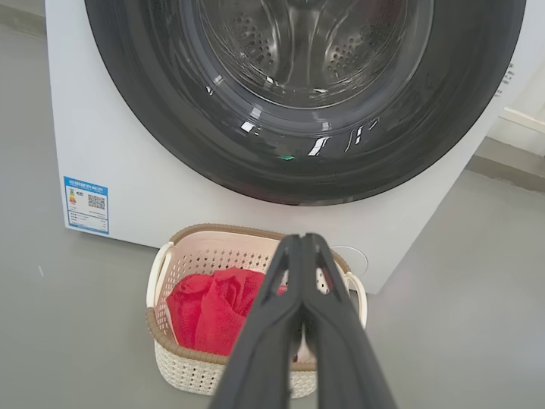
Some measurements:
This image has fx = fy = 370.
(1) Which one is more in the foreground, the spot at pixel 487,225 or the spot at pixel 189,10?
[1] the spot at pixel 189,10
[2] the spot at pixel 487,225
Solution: 1
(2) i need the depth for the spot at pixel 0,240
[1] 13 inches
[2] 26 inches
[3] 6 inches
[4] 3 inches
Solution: 2
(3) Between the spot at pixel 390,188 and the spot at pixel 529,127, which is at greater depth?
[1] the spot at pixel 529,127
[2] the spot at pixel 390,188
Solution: 1
